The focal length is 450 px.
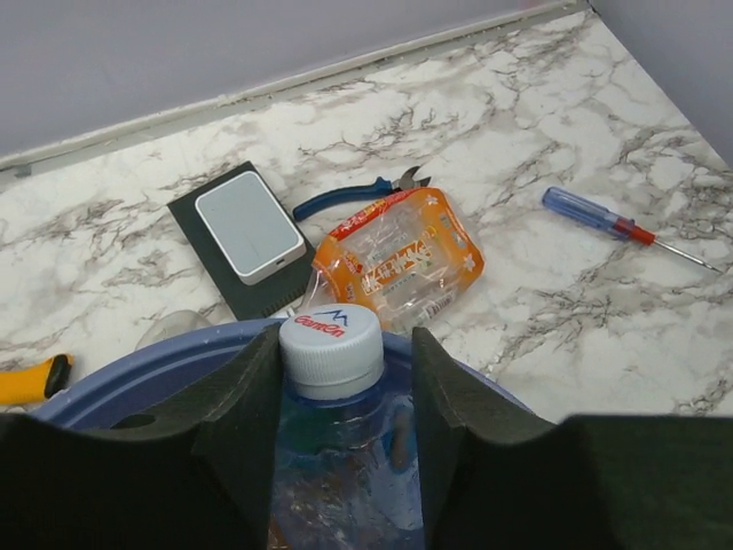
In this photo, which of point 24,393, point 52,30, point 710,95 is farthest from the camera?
point 710,95

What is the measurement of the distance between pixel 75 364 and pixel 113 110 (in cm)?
30.2

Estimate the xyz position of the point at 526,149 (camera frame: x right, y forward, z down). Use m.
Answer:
(0.185, 0.530, -0.155)

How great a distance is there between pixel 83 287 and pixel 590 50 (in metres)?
0.683

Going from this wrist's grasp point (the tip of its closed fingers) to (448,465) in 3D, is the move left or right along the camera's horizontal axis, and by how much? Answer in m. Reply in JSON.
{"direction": "right", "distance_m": 0.020}

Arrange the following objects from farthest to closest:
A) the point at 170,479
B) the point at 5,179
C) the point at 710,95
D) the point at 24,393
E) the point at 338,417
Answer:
the point at 710,95 > the point at 5,179 > the point at 24,393 > the point at 338,417 > the point at 170,479

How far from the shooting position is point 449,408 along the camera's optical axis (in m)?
0.083

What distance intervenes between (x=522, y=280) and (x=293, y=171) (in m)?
0.280

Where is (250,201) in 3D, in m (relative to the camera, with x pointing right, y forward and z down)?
(-0.119, 0.443, -0.078)

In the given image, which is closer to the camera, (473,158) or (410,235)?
(410,235)

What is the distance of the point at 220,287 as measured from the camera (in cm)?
43.2

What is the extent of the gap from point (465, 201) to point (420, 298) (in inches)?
6.07

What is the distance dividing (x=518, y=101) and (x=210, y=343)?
529mm

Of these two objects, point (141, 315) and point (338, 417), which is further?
point (141, 315)

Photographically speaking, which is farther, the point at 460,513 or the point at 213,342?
the point at 213,342

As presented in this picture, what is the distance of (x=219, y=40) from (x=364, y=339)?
1.650 feet

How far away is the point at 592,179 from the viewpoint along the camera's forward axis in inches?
20.27

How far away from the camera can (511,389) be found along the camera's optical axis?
0.422 m

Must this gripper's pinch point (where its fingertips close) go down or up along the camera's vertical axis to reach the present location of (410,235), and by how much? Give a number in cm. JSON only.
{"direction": "up", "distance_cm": 6.0}

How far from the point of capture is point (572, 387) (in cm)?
42.3

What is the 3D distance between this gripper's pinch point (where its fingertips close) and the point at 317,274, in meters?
0.259

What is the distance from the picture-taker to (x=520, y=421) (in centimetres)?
7.3

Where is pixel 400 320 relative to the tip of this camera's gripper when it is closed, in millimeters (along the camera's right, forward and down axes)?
(34, 256, 17)

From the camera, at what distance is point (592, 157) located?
527mm

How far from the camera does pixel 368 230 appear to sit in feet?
1.386

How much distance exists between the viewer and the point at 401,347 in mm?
156

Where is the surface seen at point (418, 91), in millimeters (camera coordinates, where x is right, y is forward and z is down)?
(61, 564, -239)
